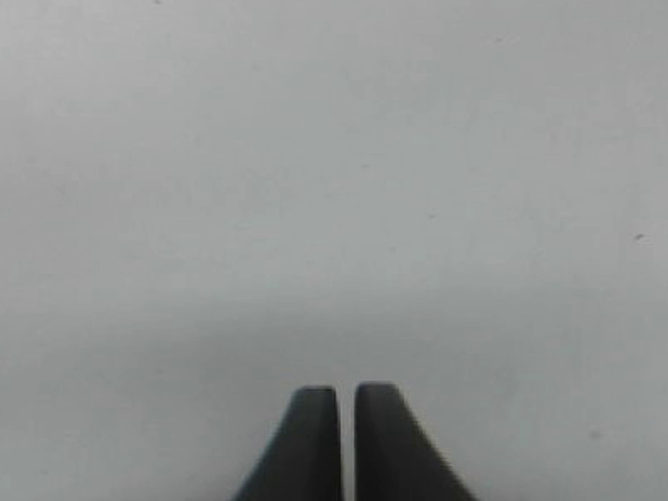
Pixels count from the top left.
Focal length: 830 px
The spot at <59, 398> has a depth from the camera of 0.231 meters.
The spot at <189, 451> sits 0.242 meters from the camera.
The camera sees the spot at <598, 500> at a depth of 0.282 meters.
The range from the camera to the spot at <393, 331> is 0.253 meters.
